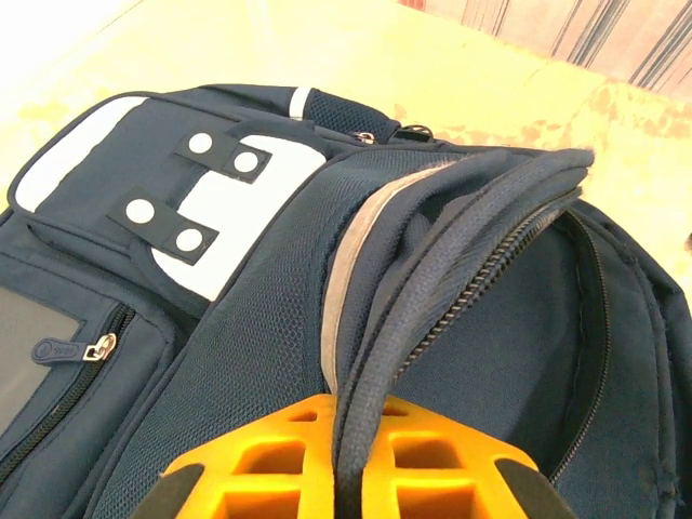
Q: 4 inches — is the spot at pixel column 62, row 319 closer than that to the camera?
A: no
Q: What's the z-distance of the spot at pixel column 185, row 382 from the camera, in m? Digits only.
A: 0.148
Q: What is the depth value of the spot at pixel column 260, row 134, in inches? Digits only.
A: 10.6
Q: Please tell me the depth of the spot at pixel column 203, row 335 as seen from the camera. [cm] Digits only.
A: 15.3
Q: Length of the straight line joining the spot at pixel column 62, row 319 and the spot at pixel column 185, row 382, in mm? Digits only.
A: 118
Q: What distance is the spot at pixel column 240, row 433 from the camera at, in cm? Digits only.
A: 7.3
